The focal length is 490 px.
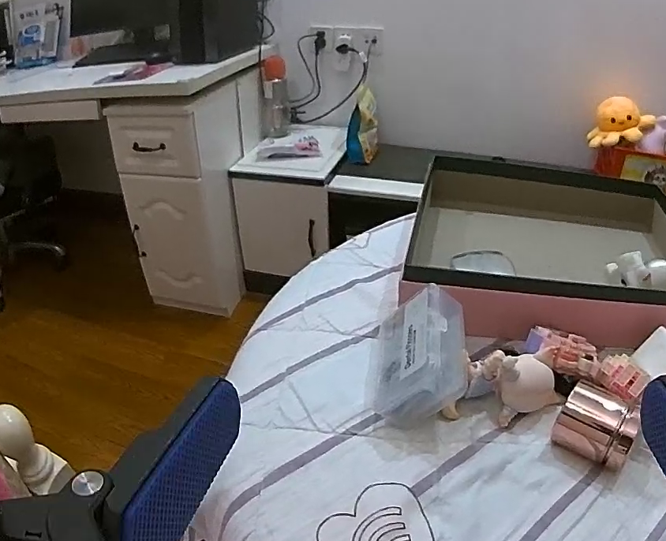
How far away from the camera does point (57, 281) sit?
1673mm

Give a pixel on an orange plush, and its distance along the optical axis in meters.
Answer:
[622, 119], 1.154 meters

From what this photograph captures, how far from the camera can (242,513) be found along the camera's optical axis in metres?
0.259

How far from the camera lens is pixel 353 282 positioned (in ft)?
1.429

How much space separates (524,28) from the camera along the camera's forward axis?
1256 millimetres

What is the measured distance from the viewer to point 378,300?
0.415 meters

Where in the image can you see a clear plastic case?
[417, 361]

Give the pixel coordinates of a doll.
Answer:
(521, 379)

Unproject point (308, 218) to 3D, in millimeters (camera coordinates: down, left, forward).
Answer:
(-147, 72, 1381)

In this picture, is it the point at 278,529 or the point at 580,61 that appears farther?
the point at 580,61

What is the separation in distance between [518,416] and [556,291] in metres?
0.100

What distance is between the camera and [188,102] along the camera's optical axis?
1.131 meters

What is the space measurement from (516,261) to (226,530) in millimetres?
355

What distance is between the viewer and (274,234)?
144.9 cm

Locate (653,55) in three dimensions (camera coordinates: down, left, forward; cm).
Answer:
(-67.1, -96.7, 115.8)

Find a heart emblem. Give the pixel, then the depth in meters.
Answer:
(381, 540), 0.238 meters

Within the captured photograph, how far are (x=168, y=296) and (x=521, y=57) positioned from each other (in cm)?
134.4

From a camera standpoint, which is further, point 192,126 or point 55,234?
point 55,234

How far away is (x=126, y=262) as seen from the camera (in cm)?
177.0

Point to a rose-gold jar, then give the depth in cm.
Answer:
(594, 422), 25.4 cm

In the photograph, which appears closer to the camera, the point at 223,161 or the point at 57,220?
the point at 223,161

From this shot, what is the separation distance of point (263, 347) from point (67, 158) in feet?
7.105
